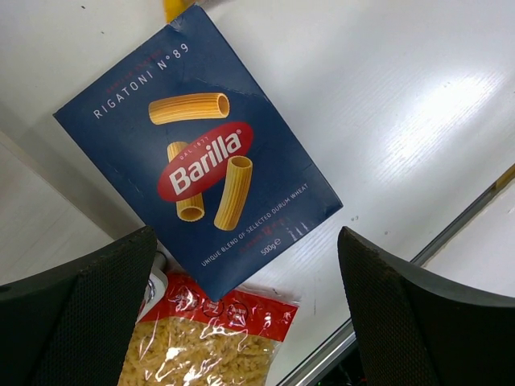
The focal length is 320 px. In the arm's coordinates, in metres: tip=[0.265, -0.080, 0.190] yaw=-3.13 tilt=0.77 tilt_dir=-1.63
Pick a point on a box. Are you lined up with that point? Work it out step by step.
Box: at (178, 125)
Where the gripper would land, going straight down: (242, 202)
Gap right in the image ≈ -0.048 m
Gap up in the image ≈ 0.061 m
Image right, in the arm's axes = (cos(yaw), sin(yaw)) = (cos(-3.13), sin(-3.13)) = (-1.000, -0.012)
Image up, in the arm's axes = (-sin(yaw), cos(yaw)) = (0.012, -1.000)
Move = gap right × image right + gap up × image up = -0.048 × (-1.000, -0.012) + 0.061 × (0.012, -1.000) = (0.049, -0.060) m
New position = tip + move = (0.265, -0.080) + (0.049, -0.060) = (0.314, -0.140) m
Distance to move = √(0.049² + (-0.060)²) = 0.077 m
Lined up (within 0.02 m)? 0.077 ≥ 0.02, so no
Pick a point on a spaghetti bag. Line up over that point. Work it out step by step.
Spaghetti bag: at (191, 341)
Where the gripper would land, going straight down: (242, 202)
Gap right in the image ≈ -0.049 m
Gap up in the image ≈ -0.145 m
Image right, in the arm's axes = (cos(yaw), sin(yaw)) = (cos(-3.13), sin(-3.13)) = (-1.000, -0.012)
Image up, in the arm's axes = (-sin(yaw), cos(yaw)) = (0.012, -1.000)
Move = gap right × image right + gap up × image up = -0.049 × (-1.000, -0.012) + (-0.145) × (0.012, -1.000) = (0.047, 0.146) m
New position = tip + move = (0.265, -0.080) + (0.047, 0.146) = (0.312, 0.066) m
Distance to move = √(0.047² + 0.146²) = 0.153 m
Lined up before moving (within 0.02 m)? 0.153 ≥ 0.02, so no
